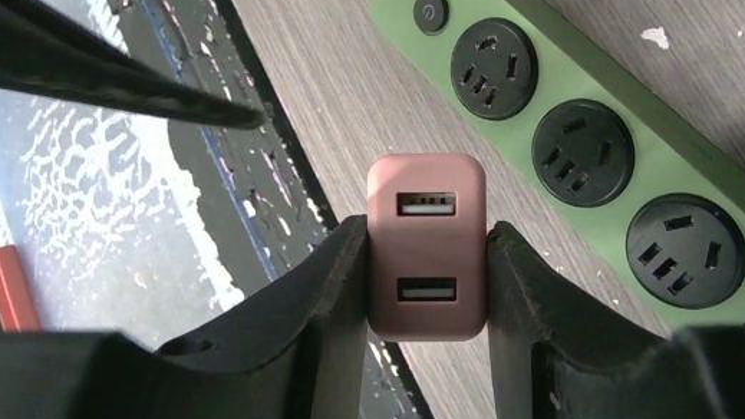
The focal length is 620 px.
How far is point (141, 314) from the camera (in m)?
0.491
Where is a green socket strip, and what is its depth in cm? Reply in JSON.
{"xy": [722, 259], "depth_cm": 18.3}
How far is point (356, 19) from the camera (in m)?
0.304
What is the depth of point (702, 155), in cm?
19.8
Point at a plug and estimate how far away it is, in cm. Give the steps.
Location: (427, 307)
Endpoints: (427, 154), (427, 340)
Size in the image = 340 − 154 = 186 px
Actual size ≈ 3.9 cm
Depth = focal length × actual size / size in the image = 620 × 3.9 / 186 = 13.0 cm
